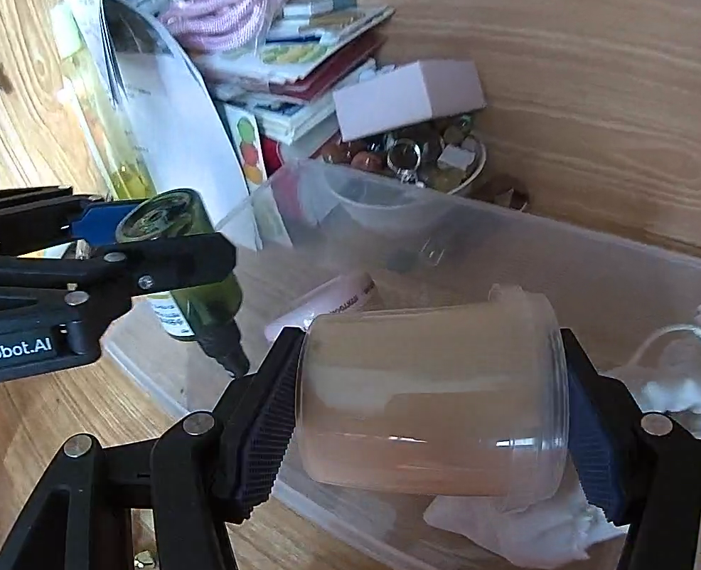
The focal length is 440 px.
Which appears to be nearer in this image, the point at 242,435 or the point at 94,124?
the point at 242,435

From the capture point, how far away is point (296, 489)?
0.20 meters

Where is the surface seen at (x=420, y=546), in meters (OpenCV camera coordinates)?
(0.026, 0.119, 0.172)

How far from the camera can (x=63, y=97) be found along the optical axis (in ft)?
1.09

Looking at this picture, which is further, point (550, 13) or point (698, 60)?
point (550, 13)

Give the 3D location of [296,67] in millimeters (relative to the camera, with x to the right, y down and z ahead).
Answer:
(-33, -119, 223)

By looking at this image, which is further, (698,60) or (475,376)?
(698,60)

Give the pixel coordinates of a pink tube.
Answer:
(325, 300)

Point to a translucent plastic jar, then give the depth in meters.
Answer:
(431,396), 0.095 meters

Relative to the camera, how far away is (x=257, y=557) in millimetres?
182

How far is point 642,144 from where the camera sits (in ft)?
0.73

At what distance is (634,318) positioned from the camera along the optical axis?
191mm

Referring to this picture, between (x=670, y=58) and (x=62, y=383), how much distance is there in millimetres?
459

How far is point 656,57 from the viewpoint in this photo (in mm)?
181

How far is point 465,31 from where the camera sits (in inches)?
9.67

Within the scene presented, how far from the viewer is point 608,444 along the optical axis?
0.219 feet

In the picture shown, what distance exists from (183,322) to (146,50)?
0.644 ft

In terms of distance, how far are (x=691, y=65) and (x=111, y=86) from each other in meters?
0.33

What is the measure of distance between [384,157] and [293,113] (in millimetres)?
63
